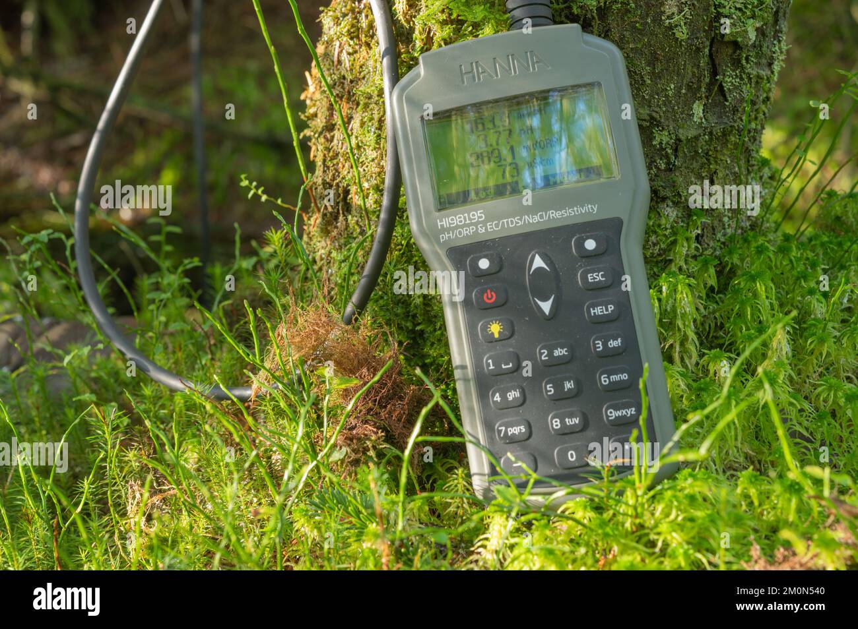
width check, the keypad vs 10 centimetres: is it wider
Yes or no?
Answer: no
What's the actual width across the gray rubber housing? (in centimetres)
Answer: approximately 9.3 centimetres
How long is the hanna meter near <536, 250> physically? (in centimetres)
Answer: approximately 17.8 centimetres
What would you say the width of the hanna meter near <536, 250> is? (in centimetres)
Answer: approximately 8.4 centimetres
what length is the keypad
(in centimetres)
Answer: approximately 9.7 centimetres
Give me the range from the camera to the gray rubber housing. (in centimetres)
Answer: approximately 45.2 centimetres
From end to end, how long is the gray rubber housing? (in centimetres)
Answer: approximately 17.9 centimetres
